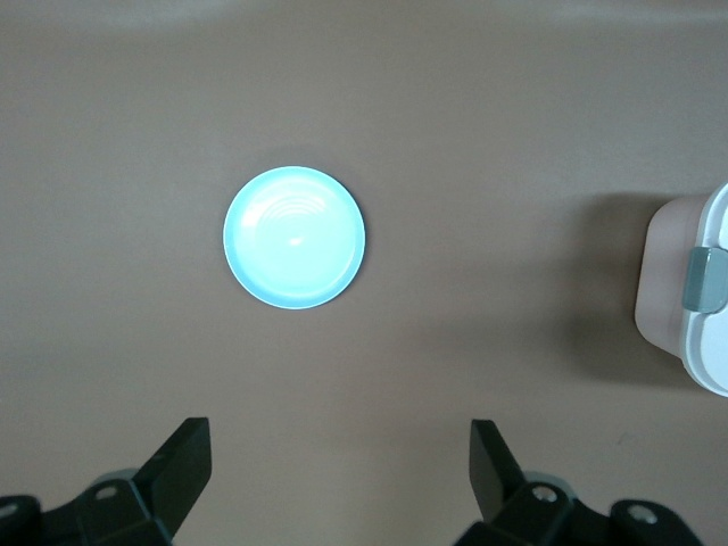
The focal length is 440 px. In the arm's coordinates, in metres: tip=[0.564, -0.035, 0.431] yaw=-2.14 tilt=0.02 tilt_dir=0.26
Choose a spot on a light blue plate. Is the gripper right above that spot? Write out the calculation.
Light blue plate: at (294, 224)
Where the gripper would land: (366, 300)
Error right in the image ≈ -0.094 m
Error up in the image ≈ 0.105 m
Image right, in the arm's axes = (cos(yaw), sin(yaw)) = (cos(-2.14), sin(-2.14)) = (-0.539, -0.842)
Image up, in the arm's axes = (-sin(yaw), cos(yaw)) = (0.842, -0.539)
Move = error right × image right + error up × image up = -0.094 × (-0.539, -0.842) + 0.105 × (0.842, -0.539) = (0.139, 0.023) m
Target = tip + move = (0.564, -0.035) + (0.139, 0.023) = (0.703, -0.012) m
Distance to move = √(0.139² + 0.023²) = 0.141 m
Lined up (within 0.02 m)? 0.141 ≥ 0.02, so no
